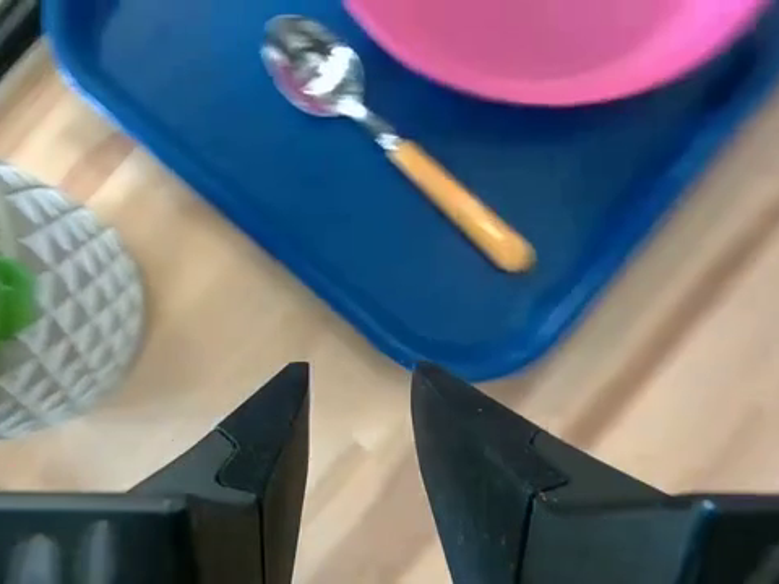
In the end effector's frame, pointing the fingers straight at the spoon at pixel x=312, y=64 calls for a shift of 0.6 in to the left and 3.1 in up.
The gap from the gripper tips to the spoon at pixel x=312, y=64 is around 9.3 in.
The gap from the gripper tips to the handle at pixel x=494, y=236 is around 8.1 in.
